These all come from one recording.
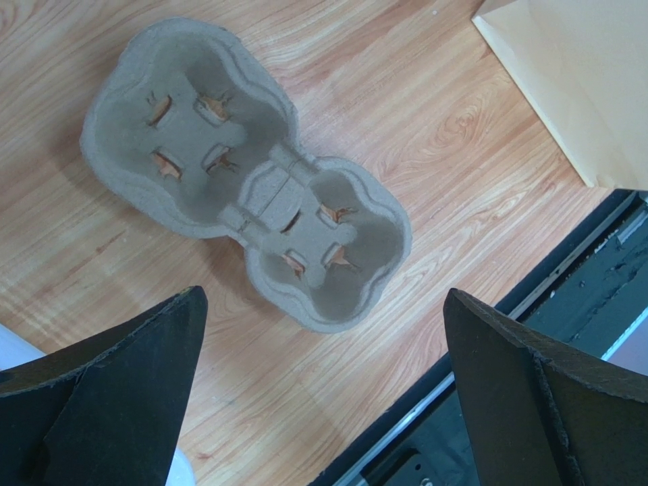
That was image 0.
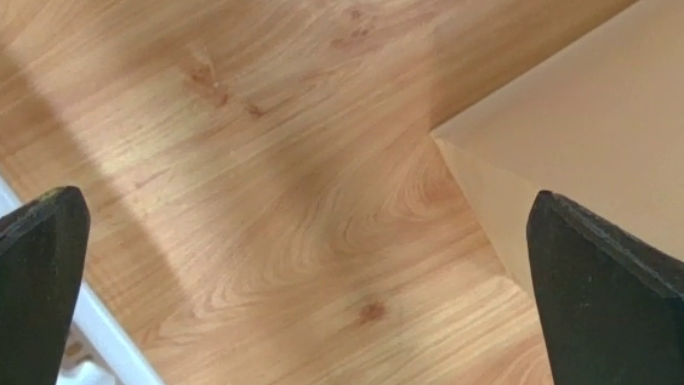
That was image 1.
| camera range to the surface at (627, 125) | 33.7 cm |
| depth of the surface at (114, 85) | 42.0 cm |
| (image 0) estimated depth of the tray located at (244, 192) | 26.0 cm |
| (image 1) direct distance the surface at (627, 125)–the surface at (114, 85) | 26.0 cm |
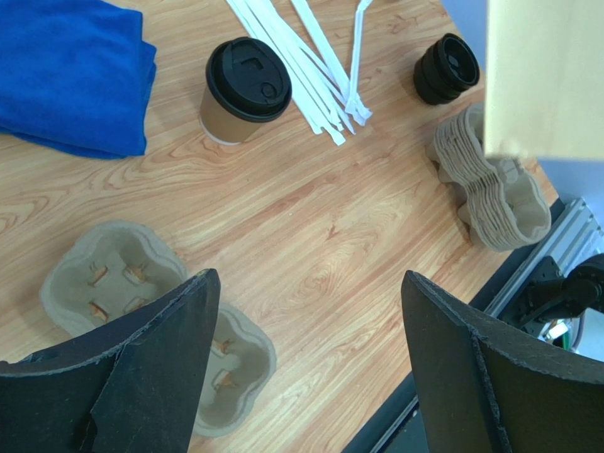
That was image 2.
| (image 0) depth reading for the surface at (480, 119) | 37.1 cm |
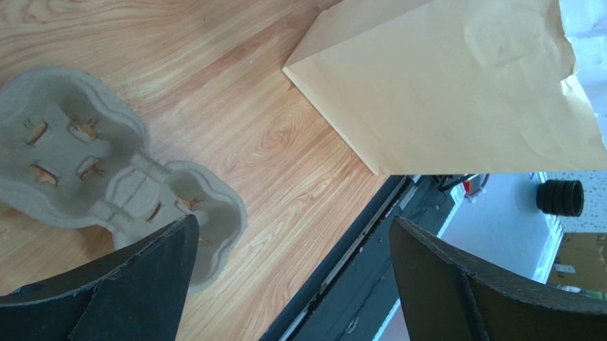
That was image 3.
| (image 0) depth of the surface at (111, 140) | 23.6 cm |
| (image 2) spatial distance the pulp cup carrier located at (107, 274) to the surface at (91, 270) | 1.8 cm |
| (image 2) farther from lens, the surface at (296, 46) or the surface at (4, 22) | the surface at (296, 46) |
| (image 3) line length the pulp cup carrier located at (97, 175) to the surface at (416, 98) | 30.0 cm |
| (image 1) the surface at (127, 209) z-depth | 43.8 cm |
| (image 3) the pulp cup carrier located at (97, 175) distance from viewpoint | 28.6 cm |
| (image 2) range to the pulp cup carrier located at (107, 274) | 38.7 cm |
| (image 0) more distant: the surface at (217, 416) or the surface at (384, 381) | the surface at (384, 381) |
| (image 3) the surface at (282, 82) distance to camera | 42.7 cm |
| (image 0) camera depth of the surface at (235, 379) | 32.2 cm |
